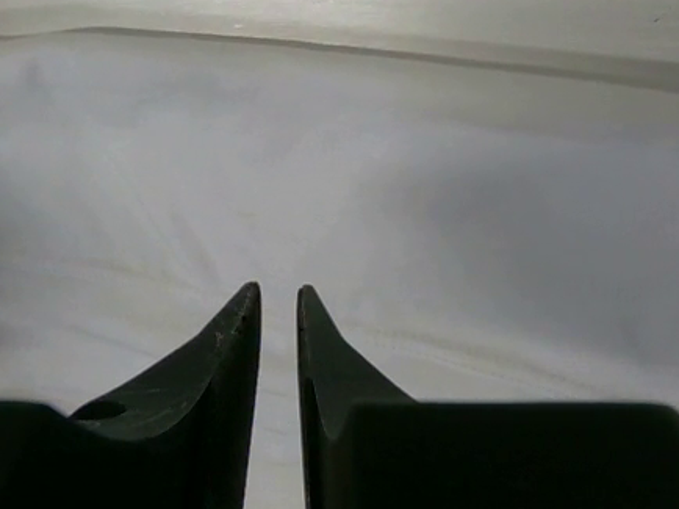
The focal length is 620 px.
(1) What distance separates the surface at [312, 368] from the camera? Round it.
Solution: The surface at [312, 368] sits about 9 cm away.
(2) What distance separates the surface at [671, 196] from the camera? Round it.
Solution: The surface at [671, 196] sits about 20 cm away.
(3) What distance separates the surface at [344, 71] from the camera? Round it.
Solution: The surface at [344, 71] sits about 20 cm away.
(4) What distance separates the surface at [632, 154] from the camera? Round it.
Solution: The surface at [632, 154] sits about 19 cm away.
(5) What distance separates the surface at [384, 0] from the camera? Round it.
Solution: The surface at [384, 0] sits about 19 cm away.
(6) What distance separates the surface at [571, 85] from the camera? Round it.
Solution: The surface at [571, 85] sits about 19 cm away.
